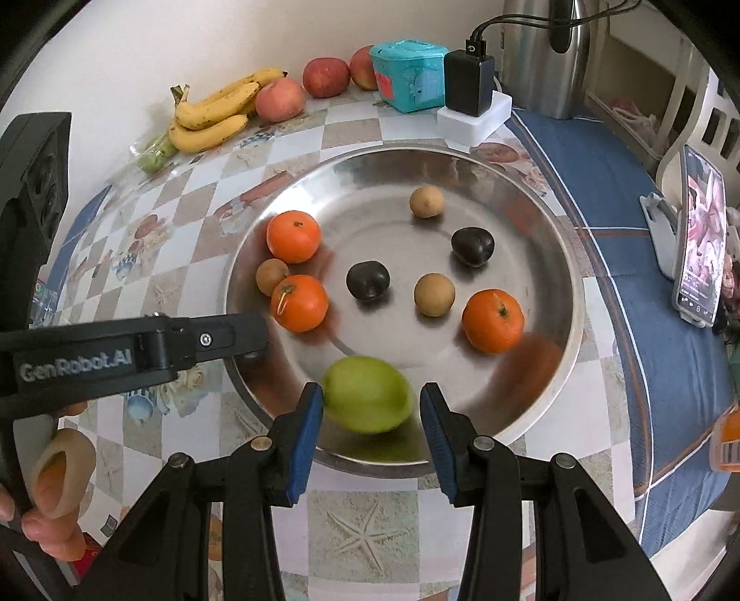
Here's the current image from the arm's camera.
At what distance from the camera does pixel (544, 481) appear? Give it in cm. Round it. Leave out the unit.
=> 6
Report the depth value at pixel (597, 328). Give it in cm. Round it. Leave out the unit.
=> 15
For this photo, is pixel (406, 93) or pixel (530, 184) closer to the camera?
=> pixel (530, 184)
